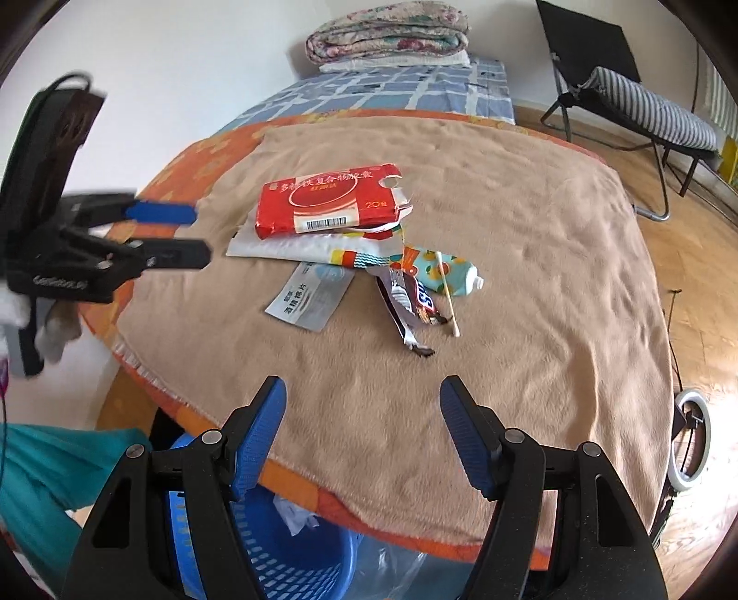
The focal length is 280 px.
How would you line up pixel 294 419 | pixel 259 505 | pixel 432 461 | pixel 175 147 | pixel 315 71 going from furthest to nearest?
pixel 315 71
pixel 175 147
pixel 259 505
pixel 294 419
pixel 432 461

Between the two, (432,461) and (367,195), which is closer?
(432,461)

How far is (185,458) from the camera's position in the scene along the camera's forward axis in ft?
0.201

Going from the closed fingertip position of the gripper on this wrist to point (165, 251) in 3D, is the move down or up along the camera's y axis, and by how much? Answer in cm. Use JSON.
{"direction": "up", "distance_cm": 6.6}

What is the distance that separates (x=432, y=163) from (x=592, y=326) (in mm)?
269

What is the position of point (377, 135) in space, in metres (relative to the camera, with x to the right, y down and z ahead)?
(0.023, -0.270, 0.391)

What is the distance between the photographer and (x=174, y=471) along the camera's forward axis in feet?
0.196

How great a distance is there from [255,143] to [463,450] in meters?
0.664

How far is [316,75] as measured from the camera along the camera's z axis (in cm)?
103.1

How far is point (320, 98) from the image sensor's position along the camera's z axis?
726 mm

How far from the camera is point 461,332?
20.6 cm

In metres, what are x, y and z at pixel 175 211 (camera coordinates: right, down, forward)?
(-0.147, -0.074, 0.178)

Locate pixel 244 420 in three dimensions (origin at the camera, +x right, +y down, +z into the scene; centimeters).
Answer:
(-4.0, 3.8, 8.3)

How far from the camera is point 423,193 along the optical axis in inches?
11.65

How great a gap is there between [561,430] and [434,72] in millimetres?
1152

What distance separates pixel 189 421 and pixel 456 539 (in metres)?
0.244

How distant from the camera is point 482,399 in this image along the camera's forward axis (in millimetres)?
178

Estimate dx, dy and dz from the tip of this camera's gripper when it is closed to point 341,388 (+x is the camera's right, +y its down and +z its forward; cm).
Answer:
(-1.7, 2.3, 7.1)

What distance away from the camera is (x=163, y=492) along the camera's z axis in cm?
5.7

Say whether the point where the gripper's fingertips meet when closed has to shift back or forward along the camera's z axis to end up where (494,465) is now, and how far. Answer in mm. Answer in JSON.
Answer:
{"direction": "back", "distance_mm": 64}

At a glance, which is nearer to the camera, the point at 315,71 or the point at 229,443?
the point at 229,443

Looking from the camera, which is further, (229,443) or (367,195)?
(367,195)

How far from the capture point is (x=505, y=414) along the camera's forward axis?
169mm

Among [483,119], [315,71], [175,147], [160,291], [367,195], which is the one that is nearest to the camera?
[367,195]

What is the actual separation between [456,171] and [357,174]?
131mm

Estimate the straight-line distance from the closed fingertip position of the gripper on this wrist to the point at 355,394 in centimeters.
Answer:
7.3

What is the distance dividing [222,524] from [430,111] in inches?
25.37
